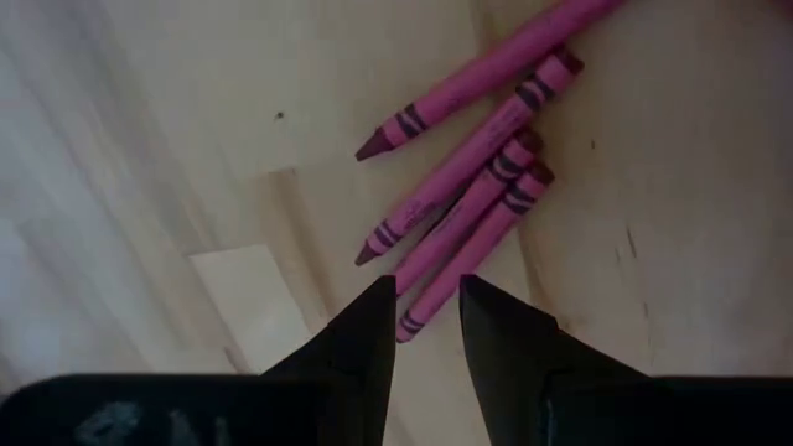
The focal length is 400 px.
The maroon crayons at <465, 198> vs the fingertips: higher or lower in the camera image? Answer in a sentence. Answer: In the camera image, the maroon crayons at <465, 198> appears higher than the fingertips.
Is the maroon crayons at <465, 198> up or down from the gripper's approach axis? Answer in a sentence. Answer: In the gripper's frame, the vertical direction toward the maroon crayons at <465, 198> is up.
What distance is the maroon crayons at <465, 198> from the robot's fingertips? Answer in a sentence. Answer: The distance from the fingertips to the maroon crayons at <465, 198> is 3.1 cm.
